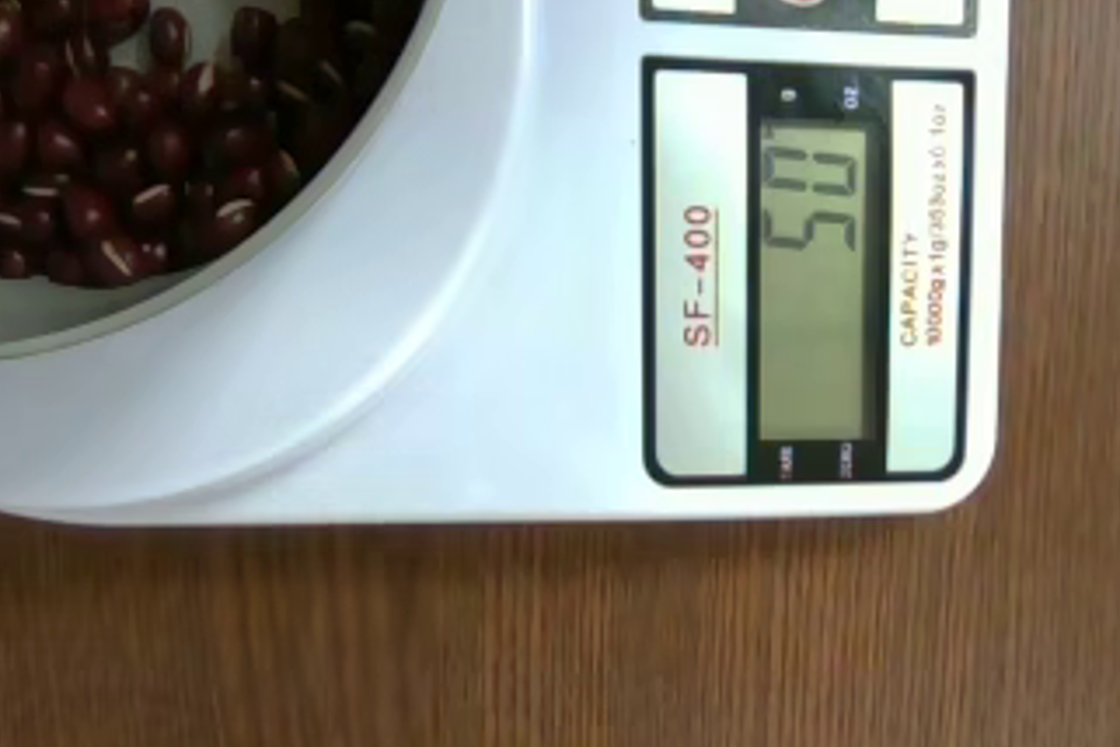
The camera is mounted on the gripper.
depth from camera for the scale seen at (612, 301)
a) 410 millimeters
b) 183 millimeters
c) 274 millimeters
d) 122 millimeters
b
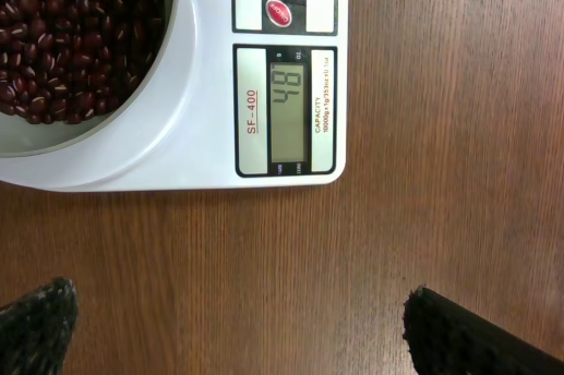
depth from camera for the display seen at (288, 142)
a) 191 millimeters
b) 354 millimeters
a
